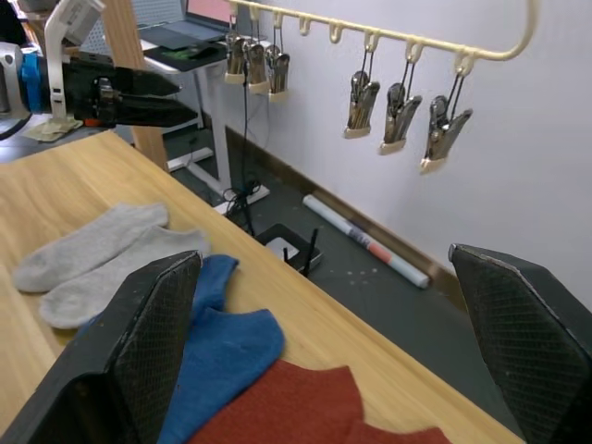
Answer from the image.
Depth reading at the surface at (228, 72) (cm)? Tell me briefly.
Somewhere near 36.7 cm.
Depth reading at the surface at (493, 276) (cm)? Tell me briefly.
Somewhere near 8.3 cm.
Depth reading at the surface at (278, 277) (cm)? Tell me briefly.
Somewhere near 42.4 cm.
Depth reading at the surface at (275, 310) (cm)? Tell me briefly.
Somewhere near 38.7 cm.
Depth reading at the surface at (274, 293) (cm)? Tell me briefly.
Somewhere near 40.5 cm.
